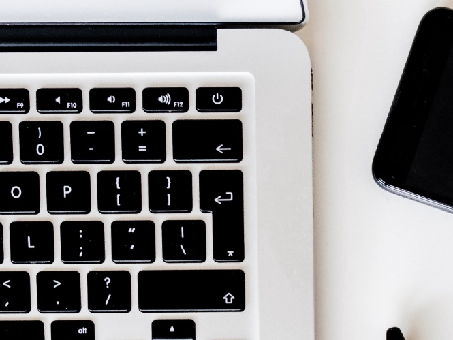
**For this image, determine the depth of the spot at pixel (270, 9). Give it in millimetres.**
296 mm

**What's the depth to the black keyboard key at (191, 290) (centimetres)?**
29.6 cm

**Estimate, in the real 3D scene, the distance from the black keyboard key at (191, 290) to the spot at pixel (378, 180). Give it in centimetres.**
8.2 cm

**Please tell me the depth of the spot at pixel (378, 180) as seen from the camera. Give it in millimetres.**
308 mm

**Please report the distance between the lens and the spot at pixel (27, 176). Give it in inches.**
11.6 in

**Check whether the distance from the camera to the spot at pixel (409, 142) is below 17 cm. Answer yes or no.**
no

